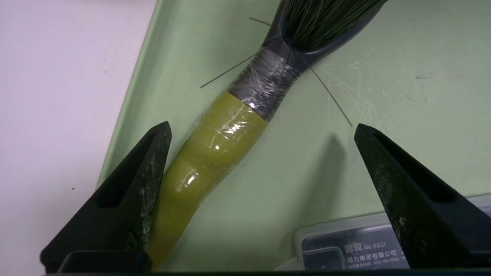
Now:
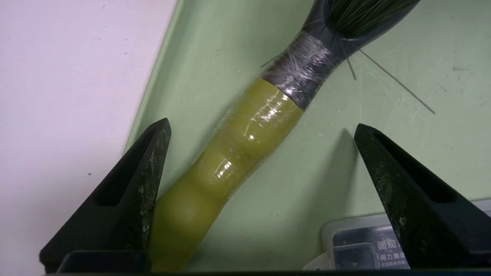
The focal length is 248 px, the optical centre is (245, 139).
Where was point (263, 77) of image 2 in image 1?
[228, 90]
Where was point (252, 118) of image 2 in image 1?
[217, 130]
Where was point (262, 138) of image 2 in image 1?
[227, 148]
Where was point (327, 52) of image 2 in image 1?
[286, 65]
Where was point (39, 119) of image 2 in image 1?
[23, 135]
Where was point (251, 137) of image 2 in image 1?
[217, 147]
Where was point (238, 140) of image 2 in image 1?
[204, 151]
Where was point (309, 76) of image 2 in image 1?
[270, 88]
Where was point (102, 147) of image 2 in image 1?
[83, 160]
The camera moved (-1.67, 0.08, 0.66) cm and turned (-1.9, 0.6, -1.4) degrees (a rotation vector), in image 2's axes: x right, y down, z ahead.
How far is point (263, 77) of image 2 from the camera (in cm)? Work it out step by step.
In image 1: (228, 90)
Lens distortion: small
Corrected for the turn = (228, 90) rotated by (1.9, -0.6, 1.4) degrees = (227, 81)
Disparity in x = 227 - 263 = -36 px
Pixels from centre = 227 - 245 = -18 px
Depth = (focal length * move right - pixels from centre * move ahead) / disparity = (248 * (-1.67) - (-18) * 0.66) / (-36) = (-414.16 - (-11.88)) / (-36) = -402.28 / (-36) = 11.2 cm
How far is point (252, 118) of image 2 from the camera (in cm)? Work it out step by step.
In image 1: (217, 130)
Lens distortion: small
Corrected for the turn = (217, 130) rotated by (1.9, -0.6, 1.4) degrees = (215, 121)
Disparity in x = 215 - 252 = -37 px
Pixels from centre = 215 - 245 = -30 px
Depth = (focal length * move right - pixels from centre * move ahead) / disparity = (248 * (-1.67) - (-30) * 0.66) / (-37) = (-414.16 - (-19.8)) / (-37) = -394.36 / (-37) = 10.7 cm
